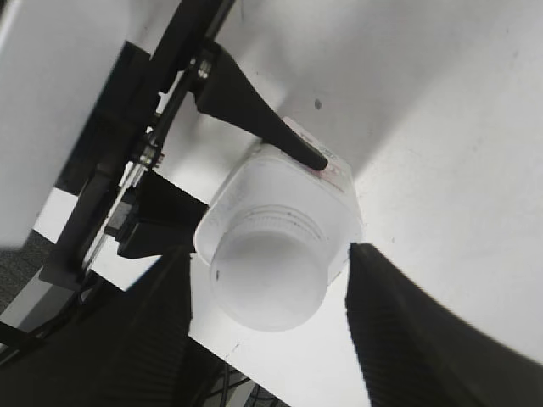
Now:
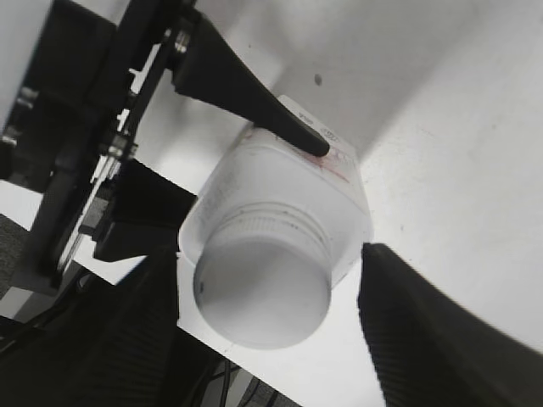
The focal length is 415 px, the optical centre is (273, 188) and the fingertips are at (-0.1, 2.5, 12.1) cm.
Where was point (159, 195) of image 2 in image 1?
[175, 202]
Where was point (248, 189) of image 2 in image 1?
[257, 194]
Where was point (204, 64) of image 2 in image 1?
[223, 87]
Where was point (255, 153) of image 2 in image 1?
[264, 164]
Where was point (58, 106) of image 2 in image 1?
[103, 120]
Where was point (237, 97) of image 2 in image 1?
[250, 115]
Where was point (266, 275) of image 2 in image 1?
[273, 265]
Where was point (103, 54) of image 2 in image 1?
[140, 79]
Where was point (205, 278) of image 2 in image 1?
[221, 267]
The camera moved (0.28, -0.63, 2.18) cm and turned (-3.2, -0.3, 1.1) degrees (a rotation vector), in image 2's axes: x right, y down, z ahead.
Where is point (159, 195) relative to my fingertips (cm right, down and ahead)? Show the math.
Match in image 1: (175, 202)
Lens distortion: small
Without the rotation = (175, 202) rotated by (3.2, 0.3, -1.1) degrees = (177, 181)
Disparity in x = 177 - 159 = 18 px
Pixels from centre = 177 - 273 = -96 px
Depth = (focal length · move right - pixels from centre · move ahead) / disparity = (415 · 0.28 - (-96) · 2.18) / 18 = (116.2 - (-209.28)) / 18 = 325.48 / 18 = 18.1 cm
Right of the camera = (x - centre x) · depth / focal length = (159 - 273) · 18.1 / 415 = -5.0 cm
Down from the camera = (y - centre y) · depth / focal length = (195 - 188) · 18.1 / 415 = 0.3 cm
From the fingertips = (right, down, depth) - fingertips = (-5.0, 0.3, 18.1) - (-0.1, 2.5, 12.1) = (-4.9, -2.2, 6.0) cm
If I closed now, would that point be between the fingertips? no
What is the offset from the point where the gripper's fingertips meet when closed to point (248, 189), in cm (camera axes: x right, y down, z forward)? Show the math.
Match in image 1: (257, 194)
Lens distortion: small
Without the rotation = (257, 194) rotated by (3.2, 0.3, -1.1) degrees = (259, 171)
Disparity in y = 171 - 189 = -18 px
Pixels from centre = 171 - 188 = -17 px
Depth = (focal length · move down - pixels from centre · move ahead) / disparity = (415 · (-0.63) - (-17) · 2.18) / (-18) = (-261.45 - (-37.06)) / (-18) = -224.39 / (-18) = 12.5 cm
Right of the camera = (x - centre x) · depth / focal length = (248 - 273) · 12.5 / 415 = -0.8 cm
Down from the camera = (y - centre y) · depth / focal length = (189 - 188) · 12.5 / 415 = 0.0 cm
From the fingertips = (right, down, depth) - fingertips = (-0.8, 0.0, 12.5) - (-0.1, 2.5, 12.1) = (-0.7, -2.5, 0.4) cm
If I closed now, would that point be between the fingertips? no
